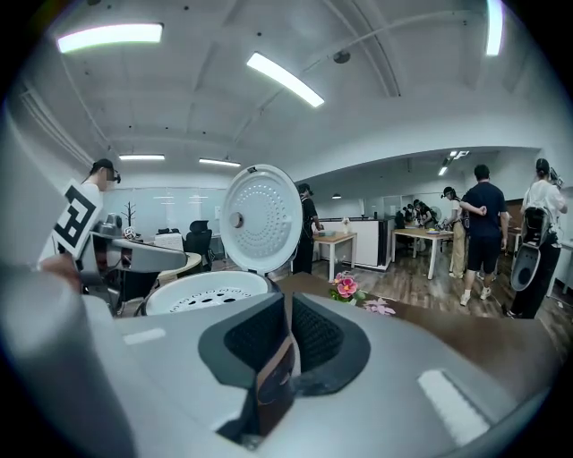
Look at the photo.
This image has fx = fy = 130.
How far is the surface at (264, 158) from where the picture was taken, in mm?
3982 millimeters
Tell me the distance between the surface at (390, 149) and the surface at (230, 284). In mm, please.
2823 millimeters
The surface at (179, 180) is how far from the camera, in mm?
3030 millimeters
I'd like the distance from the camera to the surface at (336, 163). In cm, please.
254.6 centimeters
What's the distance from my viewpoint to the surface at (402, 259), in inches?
99.8 inches
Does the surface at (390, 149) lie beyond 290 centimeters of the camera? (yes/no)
no
